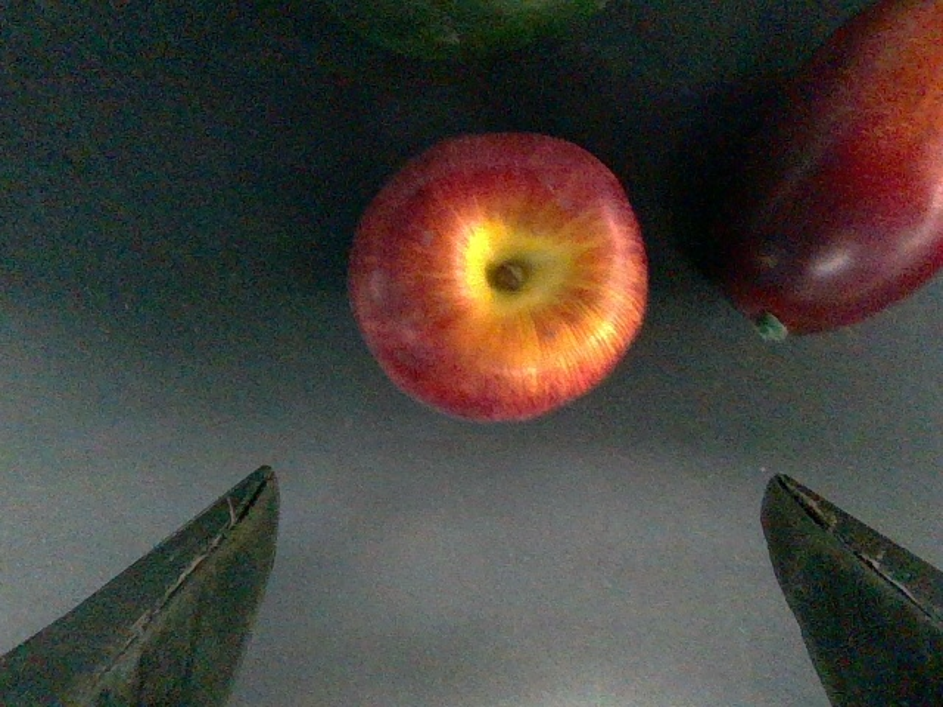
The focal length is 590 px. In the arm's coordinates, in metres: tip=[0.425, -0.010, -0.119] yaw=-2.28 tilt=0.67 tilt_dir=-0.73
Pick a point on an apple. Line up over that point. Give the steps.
Apple: pixel (498, 264)
Where the gripper would land: (487, 469)
Error right in the image: about -0.002 m
Error up in the image: about 0.048 m
Image right, in the arm's axes = (cos(yaw), sin(yaw)) = (cos(-2.28), sin(-2.28)) = (-0.651, -0.759)
Image up, in the arm's axes = (-sin(yaw), cos(yaw)) = (0.759, -0.651)
Move = error right * image right + error up * image up = -0.002 * (-0.651, -0.759) + 0.048 * (0.759, -0.651) = (0.038, -0.030) m
Target = tip + move = (0.425, -0.010) + (0.038, -0.030) = (0.463, -0.040) m
Distance to move = sqrt(0.038^2 + (-0.030)^2) = 0.048 m
Lined up to begin with (within 0.02 m)? 0.048 >= 0.02, so no
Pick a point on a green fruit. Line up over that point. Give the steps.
Green fruit: pixel (417, 28)
Where the gripper would land: (487, 469)
Error right in the image: about -0.025 m
Error up in the image: about 0.124 m
Image right, in the arm's axes = (cos(yaw), sin(yaw)) = (cos(-2.28), sin(-2.28)) = (-0.651, -0.759)
Image up, in the arm's axes = (-sin(yaw), cos(yaw)) = (0.759, -0.651)
Move = error right * image right + error up * image up = -0.025 * (-0.651, -0.759) + 0.124 * (0.759, -0.651) = (0.110, -0.062) m
Target = tip + move = (0.425, -0.010) + (0.110, -0.062) = (0.535, -0.072) m
Distance to move = sqrt(0.110^2 + (-0.062)^2) = 0.126 m
Lined up to begin with (within 0.02 m)? 0.126 >= 0.02, so no
